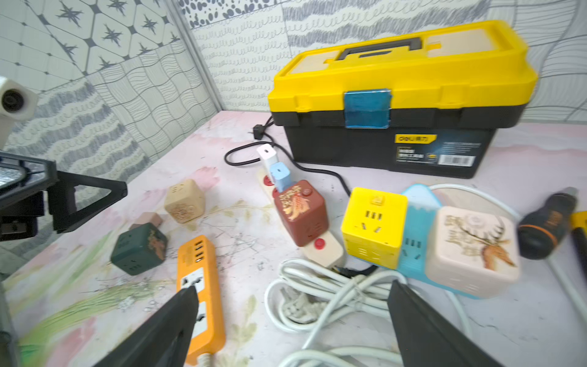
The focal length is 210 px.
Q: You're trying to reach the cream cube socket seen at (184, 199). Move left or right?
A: Left
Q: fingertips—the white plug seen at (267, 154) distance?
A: 29.0 cm
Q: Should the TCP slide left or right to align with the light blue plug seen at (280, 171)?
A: Left
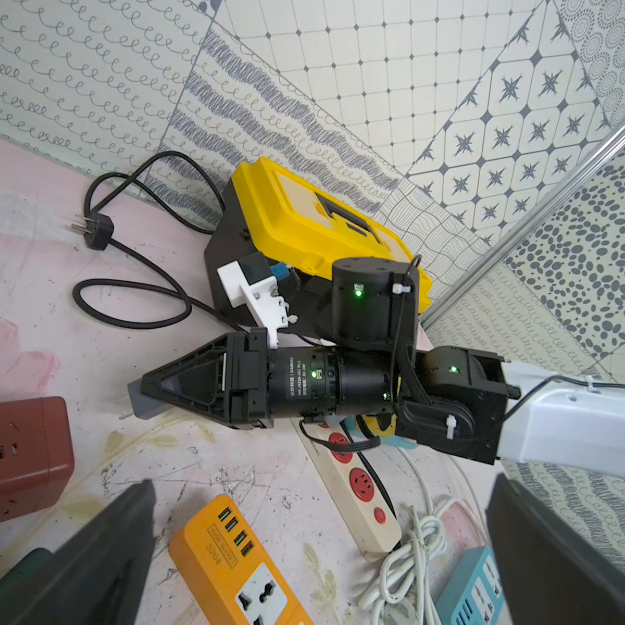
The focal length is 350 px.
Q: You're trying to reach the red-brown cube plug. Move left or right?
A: Left
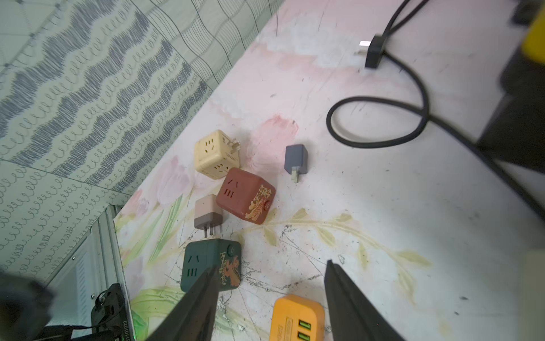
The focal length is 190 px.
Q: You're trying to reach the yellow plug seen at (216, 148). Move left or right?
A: Left
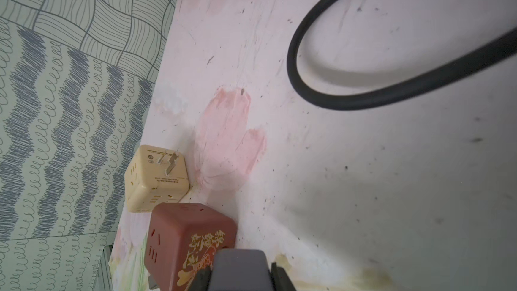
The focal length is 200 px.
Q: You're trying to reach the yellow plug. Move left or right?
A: Left
